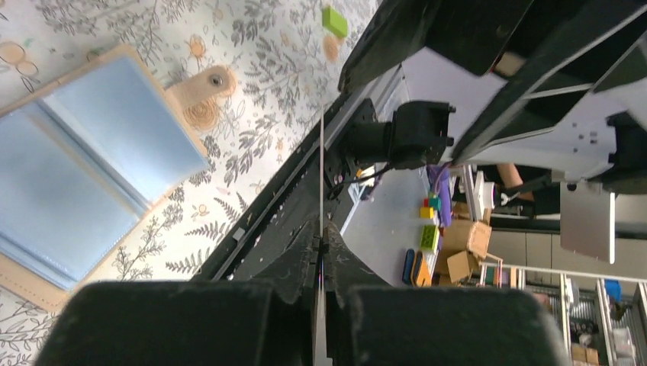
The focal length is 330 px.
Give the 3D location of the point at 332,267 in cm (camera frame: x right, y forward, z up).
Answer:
(0.2, 9.1, -2.2)

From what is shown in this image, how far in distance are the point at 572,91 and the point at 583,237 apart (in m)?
1.028

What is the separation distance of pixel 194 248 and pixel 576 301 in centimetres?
416.7

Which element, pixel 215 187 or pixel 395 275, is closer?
pixel 215 187

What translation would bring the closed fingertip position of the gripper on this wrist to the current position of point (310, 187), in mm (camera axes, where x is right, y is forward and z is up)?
(-17, 287, 17)

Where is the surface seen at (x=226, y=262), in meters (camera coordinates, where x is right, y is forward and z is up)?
(-0.097, 0.323, -0.075)

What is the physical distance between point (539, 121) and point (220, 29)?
28.8cm

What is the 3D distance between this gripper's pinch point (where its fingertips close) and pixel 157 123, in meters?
0.157

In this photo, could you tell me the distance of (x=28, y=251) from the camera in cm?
18.7

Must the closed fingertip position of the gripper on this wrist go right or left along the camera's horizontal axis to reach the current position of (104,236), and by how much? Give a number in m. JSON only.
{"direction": "left", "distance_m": 0.147}

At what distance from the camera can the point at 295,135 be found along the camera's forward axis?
1.355 ft

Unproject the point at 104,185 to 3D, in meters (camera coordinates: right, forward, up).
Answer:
(-0.149, 0.219, 0.001)

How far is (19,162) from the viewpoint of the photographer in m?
0.184

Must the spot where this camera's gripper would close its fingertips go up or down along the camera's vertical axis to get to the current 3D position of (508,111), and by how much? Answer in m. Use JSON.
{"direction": "up", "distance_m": 0.045}

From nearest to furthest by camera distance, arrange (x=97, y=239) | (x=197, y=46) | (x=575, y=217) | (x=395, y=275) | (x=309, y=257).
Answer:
(x=309, y=257)
(x=97, y=239)
(x=197, y=46)
(x=395, y=275)
(x=575, y=217)

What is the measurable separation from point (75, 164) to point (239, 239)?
162 millimetres

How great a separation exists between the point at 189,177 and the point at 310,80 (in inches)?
9.01

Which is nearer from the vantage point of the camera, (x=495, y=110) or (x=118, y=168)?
(x=495, y=110)

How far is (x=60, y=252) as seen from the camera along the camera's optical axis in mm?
199

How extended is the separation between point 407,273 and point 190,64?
61.4 cm

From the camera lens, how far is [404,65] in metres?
0.727

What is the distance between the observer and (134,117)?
0.225 meters

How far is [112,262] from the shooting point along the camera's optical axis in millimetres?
233

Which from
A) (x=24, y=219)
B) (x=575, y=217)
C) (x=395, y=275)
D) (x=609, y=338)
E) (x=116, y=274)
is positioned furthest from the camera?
(x=609, y=338)

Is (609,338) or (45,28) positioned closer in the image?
(45,28)

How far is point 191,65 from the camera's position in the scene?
0.290 meters

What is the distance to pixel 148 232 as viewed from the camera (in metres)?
0.256
